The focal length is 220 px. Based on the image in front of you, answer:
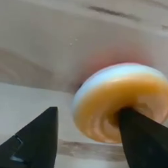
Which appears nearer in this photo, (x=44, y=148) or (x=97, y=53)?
(x=44, y=148)

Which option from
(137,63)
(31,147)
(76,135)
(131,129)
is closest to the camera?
(31,147)

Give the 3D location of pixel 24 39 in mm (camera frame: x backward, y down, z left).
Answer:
(-98, -20, 27)

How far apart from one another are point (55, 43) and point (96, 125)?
45mm

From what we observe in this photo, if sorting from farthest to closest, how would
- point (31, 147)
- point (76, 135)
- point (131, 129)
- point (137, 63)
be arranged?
1. point (76, 135)
2. point (137, 63)
3. point (131, 129)
4. point (31, 147)

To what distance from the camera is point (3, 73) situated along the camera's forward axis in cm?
11.0

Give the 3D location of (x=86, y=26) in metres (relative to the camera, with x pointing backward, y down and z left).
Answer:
(-0.098, -0.026, -0.001)

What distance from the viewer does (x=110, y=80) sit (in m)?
0.10

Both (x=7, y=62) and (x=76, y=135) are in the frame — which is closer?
(x=7, y=62)

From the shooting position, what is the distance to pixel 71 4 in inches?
3.55

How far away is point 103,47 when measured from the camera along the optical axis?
0.11 meters

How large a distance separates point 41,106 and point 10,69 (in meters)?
0.03

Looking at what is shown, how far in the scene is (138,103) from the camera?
0.10 metres

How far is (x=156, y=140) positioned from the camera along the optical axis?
0.07 m

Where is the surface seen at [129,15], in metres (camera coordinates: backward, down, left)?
(-0.097, -0.030, -0.020)

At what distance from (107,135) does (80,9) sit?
0.213 ft

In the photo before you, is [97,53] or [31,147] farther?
[97,53]

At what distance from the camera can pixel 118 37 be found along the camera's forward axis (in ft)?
0.34

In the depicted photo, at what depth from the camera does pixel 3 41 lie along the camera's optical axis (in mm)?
97

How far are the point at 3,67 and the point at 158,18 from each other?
0.08 meters

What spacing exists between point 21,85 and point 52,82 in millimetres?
17
